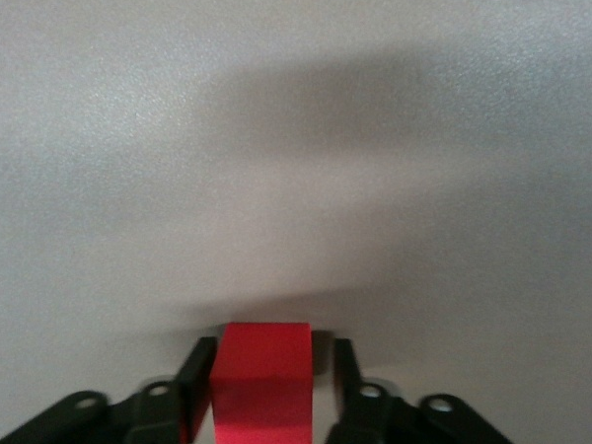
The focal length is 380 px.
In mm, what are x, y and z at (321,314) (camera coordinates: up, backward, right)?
(-37, -152, 10)

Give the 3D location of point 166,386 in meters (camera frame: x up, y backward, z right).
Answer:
(-0.052, -0.120, -0.041)

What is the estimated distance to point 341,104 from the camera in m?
0.128

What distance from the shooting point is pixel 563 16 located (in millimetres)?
120

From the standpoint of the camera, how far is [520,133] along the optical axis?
12.9cm

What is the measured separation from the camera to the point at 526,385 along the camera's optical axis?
156mm

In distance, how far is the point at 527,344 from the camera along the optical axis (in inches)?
5.93

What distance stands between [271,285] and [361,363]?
0.051 m

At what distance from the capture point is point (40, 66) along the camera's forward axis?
13.0 centimetres

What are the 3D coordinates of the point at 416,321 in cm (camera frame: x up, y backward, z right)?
(-3.9, -15.0, 4.8)

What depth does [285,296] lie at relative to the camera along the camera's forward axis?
149 mm

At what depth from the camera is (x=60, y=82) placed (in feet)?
0.430

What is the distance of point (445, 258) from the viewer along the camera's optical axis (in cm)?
14.2

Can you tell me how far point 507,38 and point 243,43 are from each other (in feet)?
0.278

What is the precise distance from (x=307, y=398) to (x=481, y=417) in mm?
56

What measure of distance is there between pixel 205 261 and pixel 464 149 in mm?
102

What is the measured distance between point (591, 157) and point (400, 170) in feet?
0.216

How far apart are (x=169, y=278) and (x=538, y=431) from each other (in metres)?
0.171

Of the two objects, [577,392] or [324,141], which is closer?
[324,141]

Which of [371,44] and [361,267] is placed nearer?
[371,44]
